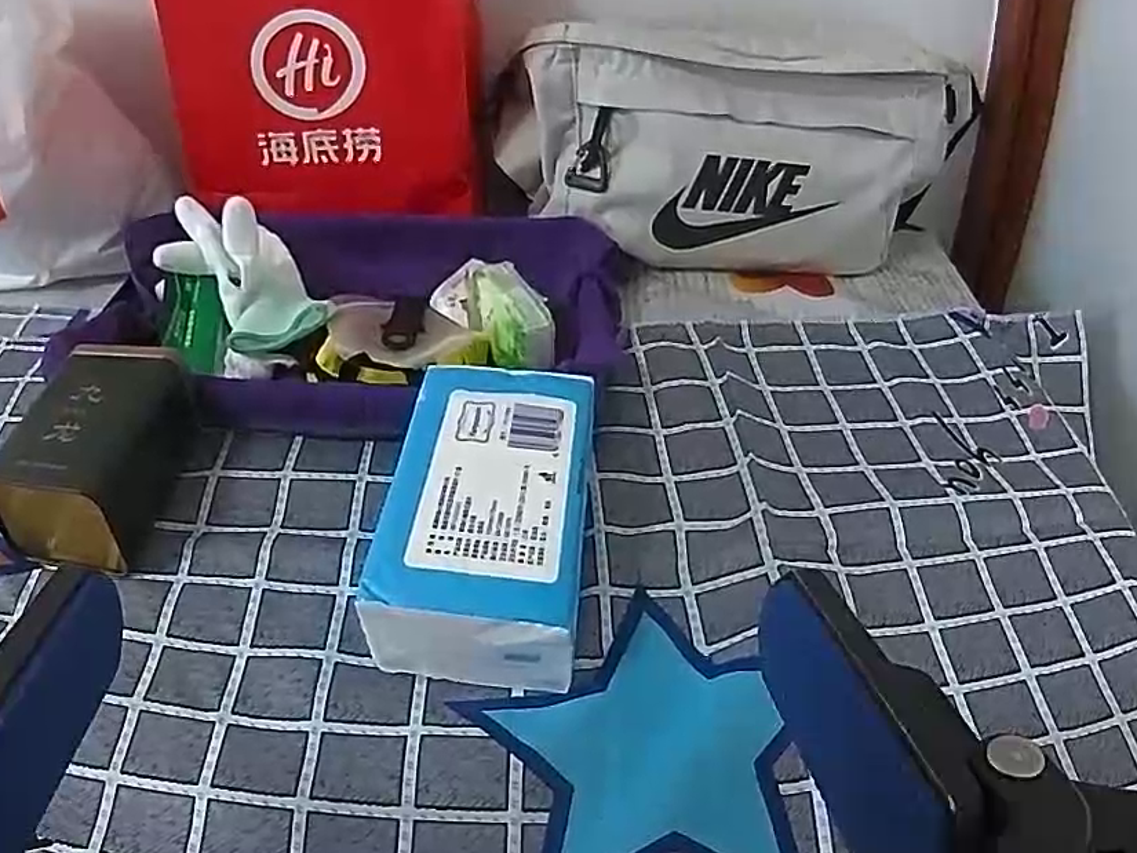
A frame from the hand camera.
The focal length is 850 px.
**If the blue star @ (658, 762) marks the destination, how far should the purple fabric bin @ (390, 258) travel left/right, up/down and forward/back as the camera sees it? In centimeters, please.**
right 12.9cm, then down 23.8cm, then back 32.4cm

**Would you say the blue tissue pack is narrower than 20cm?**
yes

**Which way, closer to the camera or farther from it, must the blue tissue pack be carried to arrive at the purple fabric bin @ (390, 258)?**
farther

**Which side is the blue tissue pack on compared to the blue star in the image, right or left?**
left

